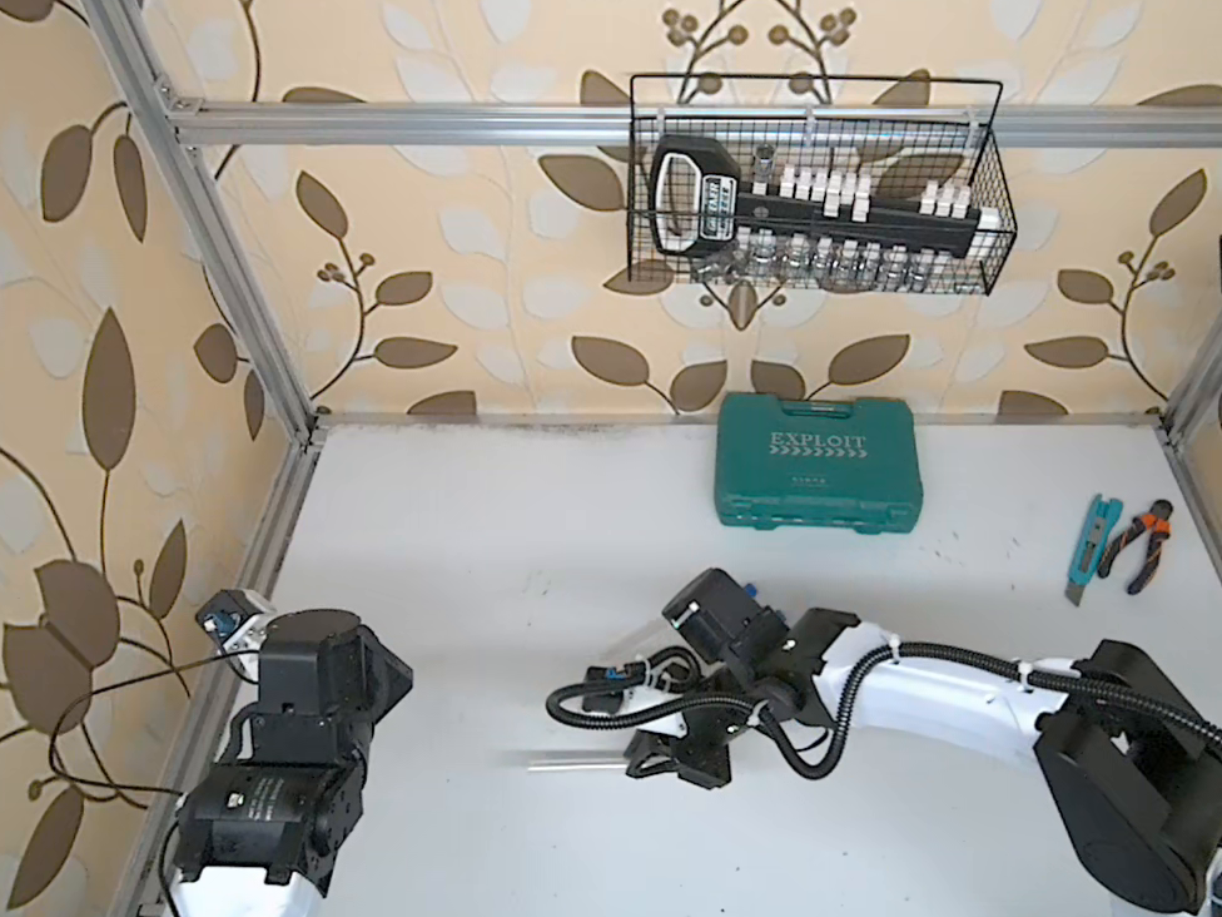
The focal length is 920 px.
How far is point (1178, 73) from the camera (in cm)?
91.0
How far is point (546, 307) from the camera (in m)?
1.126
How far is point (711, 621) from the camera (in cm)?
72.6
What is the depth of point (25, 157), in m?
0.773
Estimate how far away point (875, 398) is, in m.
1.231
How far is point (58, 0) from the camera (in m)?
0.811
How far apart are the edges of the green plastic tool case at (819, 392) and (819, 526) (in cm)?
21.2
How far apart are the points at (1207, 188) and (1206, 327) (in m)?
0.210
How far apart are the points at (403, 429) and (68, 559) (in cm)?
46.4
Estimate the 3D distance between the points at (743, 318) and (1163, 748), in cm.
74.8
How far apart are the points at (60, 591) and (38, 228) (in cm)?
31.2
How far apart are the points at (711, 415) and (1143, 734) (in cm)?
78.0
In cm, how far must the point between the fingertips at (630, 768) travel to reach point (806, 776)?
27.1
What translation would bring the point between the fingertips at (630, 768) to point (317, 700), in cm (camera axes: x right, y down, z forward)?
-16.9, -12.5, -30.7
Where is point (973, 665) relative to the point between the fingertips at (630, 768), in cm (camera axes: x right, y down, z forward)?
22.9, -14.2, -28.4
